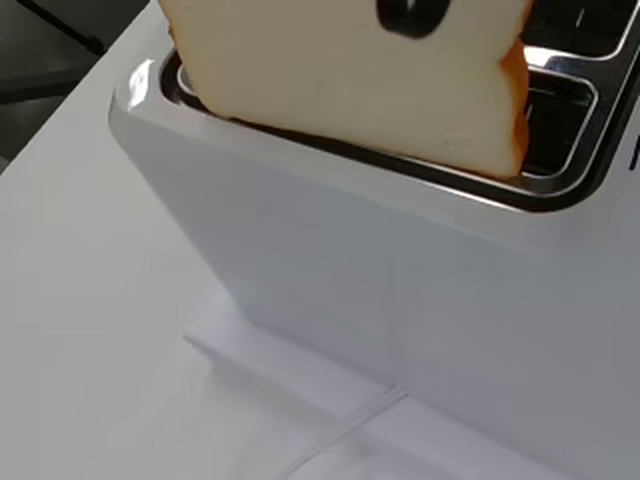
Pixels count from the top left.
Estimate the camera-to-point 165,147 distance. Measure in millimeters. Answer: 251 millimeters
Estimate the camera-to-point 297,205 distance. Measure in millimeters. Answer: 232 millimeters
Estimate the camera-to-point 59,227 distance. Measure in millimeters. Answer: 511 millimeters
